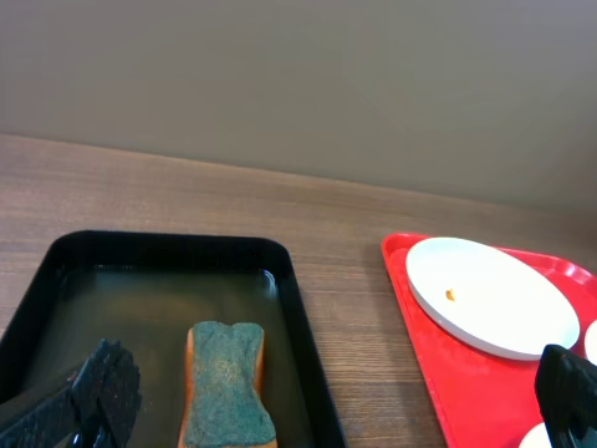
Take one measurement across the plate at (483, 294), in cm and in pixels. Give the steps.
True size ~ 18.8 cm
Edges: (407, 255), (572, 344)
Apparent size = sqrt((572 - 407)**2 + (344 - 255)**2) = 187 px
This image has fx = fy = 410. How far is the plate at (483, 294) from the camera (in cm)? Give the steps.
Depth = focal length * true size / apparent size = 410 * 18.8 / 187 = 41.2 cm
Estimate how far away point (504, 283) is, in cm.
47.8
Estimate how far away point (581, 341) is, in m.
0.427
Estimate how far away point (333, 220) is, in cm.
48.4
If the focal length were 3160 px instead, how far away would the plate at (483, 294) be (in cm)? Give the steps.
Depth = focal length * true size / apparent size = 3160 * 18.8 / 187 = 317.7 cm
